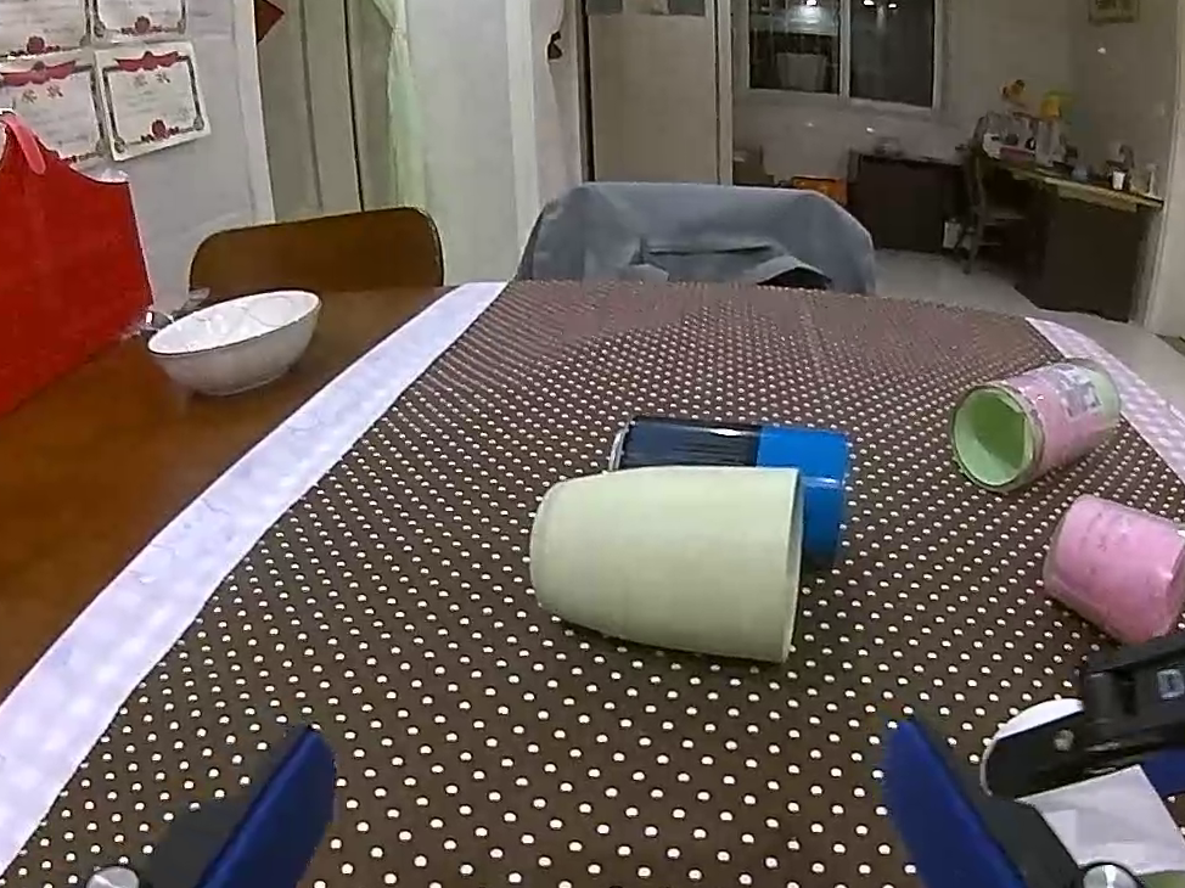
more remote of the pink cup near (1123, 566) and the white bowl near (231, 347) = the white bowl
